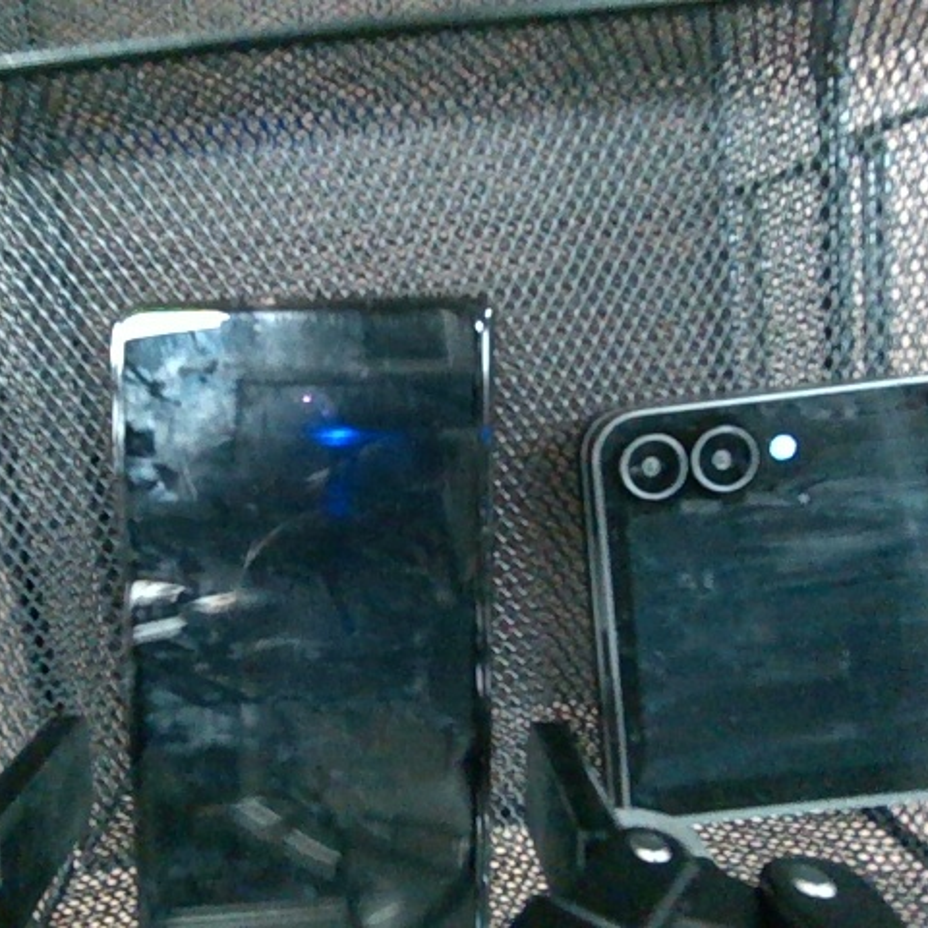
What side-to-side motion aligns the claw with the small squarish black phone seen at x=795, y=600?
Probably 9.3 cm right.

Give me the depth of the small squarish black phone seen at x=795, y=600.
About 14.1 cm.

Is the small squarish black phone seen at x=795, y=600 higher or lower than the gripper's aim point in the wrist camera, and by what distance?
Should be 3.7 cm up.

In this image, is the long slim black phone seen at x=300, y=638 less than 8 cm from the tips of the fingers? True or false?
true

